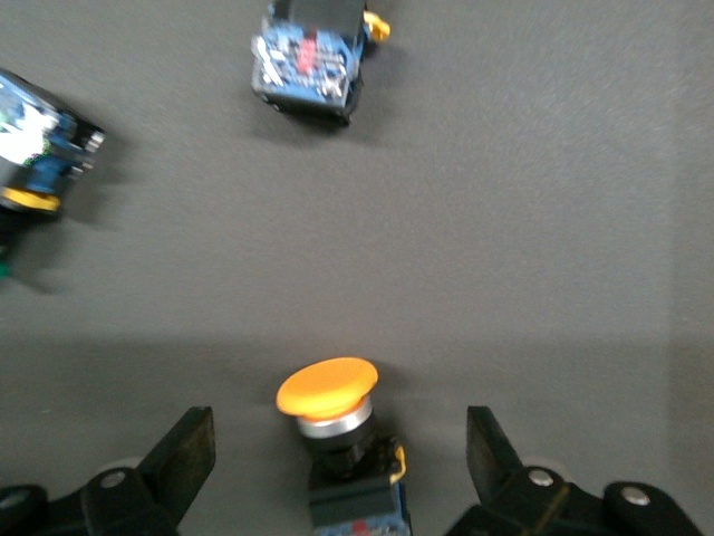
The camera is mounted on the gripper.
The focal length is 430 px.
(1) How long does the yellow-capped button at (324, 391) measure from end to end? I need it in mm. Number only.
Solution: 41
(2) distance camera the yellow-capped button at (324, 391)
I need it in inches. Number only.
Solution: 6.6
